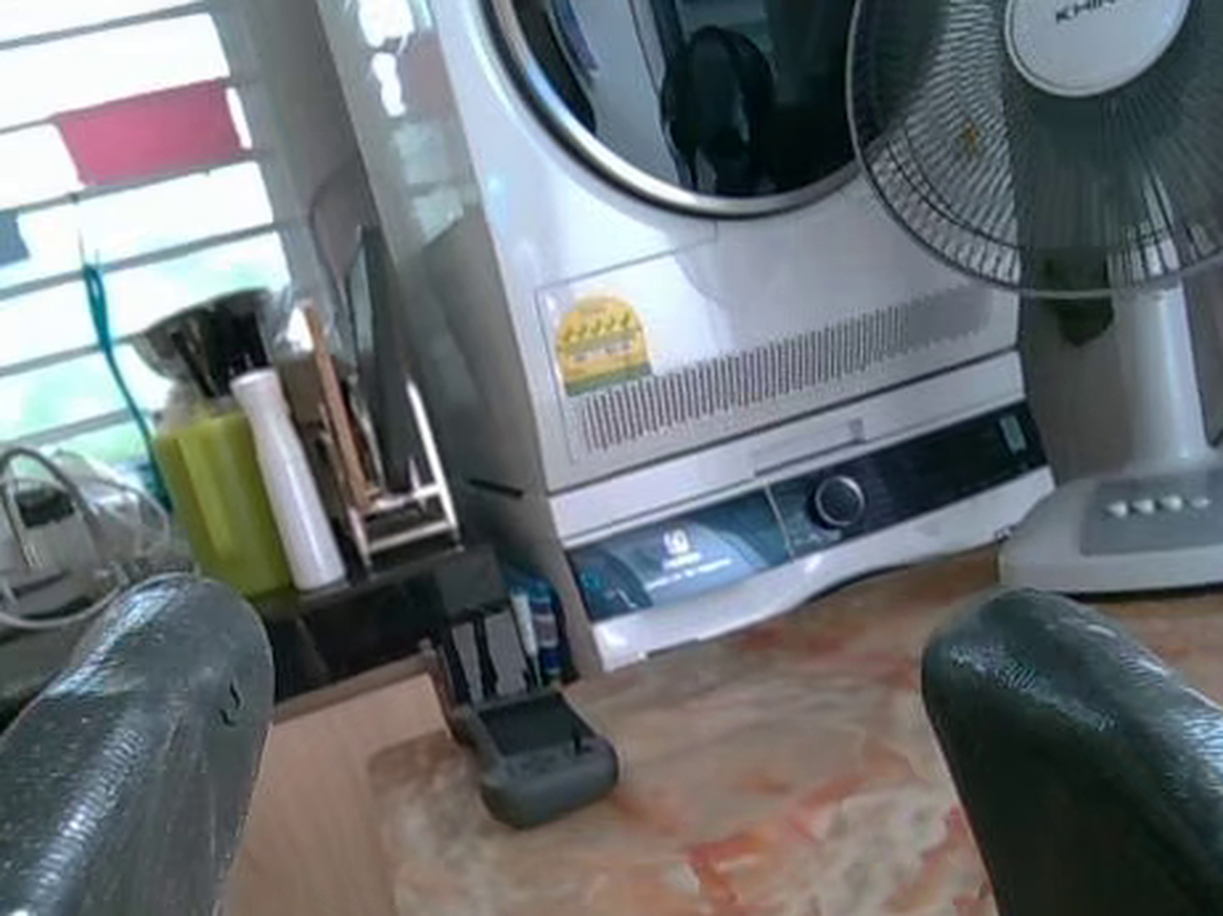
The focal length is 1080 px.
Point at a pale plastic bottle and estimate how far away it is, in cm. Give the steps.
Pixel: (305, 536)
Edge pixels: (253, 370), (323, 587)
Span in pixels = sqrt((323 - 253)**2 + (587 - 370)**2) = 228 px
Physical span ~ 23.2 cm
Depth = focal length * physical span / span in pixels = 1080 * 23.2 / 228 = 109.9 cm
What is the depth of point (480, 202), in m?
0.912
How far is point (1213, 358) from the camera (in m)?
0.950
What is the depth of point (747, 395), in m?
0.998
